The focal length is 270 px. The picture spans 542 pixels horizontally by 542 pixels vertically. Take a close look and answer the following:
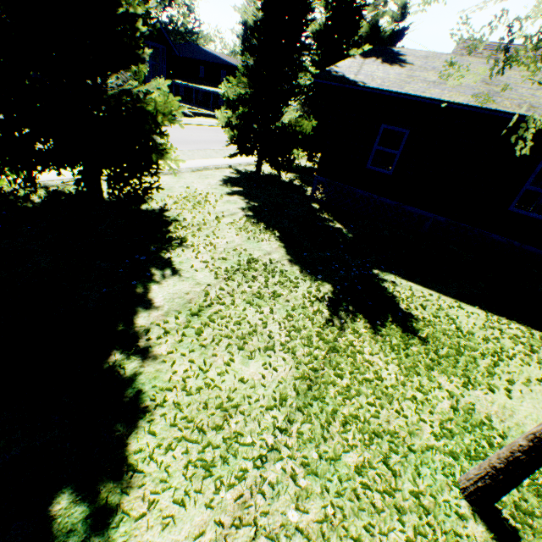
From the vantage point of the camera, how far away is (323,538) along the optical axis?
2.66 meters

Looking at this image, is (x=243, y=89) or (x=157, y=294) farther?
(x=243, y=89)

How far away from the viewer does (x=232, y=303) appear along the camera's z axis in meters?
5.29

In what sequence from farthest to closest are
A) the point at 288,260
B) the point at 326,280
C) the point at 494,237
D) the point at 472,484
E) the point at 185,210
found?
1. the point at 494,237
2. the point at 185,210
3. the point at 288,260
4. the point at 326,280
5. the point at 472,484

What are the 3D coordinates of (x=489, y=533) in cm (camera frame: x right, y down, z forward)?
(238, 287, 296)

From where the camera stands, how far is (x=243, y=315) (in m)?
5.12

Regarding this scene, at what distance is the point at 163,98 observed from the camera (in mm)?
6625

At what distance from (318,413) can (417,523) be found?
1446 millimetres

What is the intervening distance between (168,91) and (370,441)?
10.1 m

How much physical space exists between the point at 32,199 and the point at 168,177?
16.1 ft

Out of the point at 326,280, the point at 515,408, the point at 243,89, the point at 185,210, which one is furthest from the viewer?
the point at 243,89

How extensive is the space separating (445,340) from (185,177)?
432 inches

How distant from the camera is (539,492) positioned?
3.39 m

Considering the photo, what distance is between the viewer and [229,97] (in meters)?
11.9

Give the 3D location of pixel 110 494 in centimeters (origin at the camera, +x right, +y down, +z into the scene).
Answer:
(-156, 217, 263)

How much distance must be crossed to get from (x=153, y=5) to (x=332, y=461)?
34.4 feet

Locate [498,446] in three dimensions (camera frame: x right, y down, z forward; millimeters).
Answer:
(3207, 2479, 3822)

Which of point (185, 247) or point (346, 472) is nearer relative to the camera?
point (346, 472)

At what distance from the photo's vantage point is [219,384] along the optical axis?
3832 millimetres

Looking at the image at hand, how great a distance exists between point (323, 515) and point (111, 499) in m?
2.13

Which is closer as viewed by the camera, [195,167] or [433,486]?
[433,486]

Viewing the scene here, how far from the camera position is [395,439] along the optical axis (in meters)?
3.64

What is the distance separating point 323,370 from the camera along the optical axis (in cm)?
439
